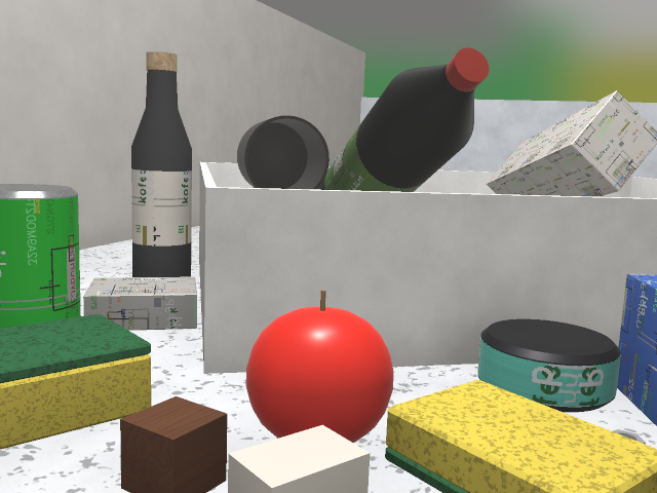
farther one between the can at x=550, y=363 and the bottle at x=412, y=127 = bottle
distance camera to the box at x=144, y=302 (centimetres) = 50.2
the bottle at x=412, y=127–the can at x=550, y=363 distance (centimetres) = 25.2
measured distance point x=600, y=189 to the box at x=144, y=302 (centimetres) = 44.5
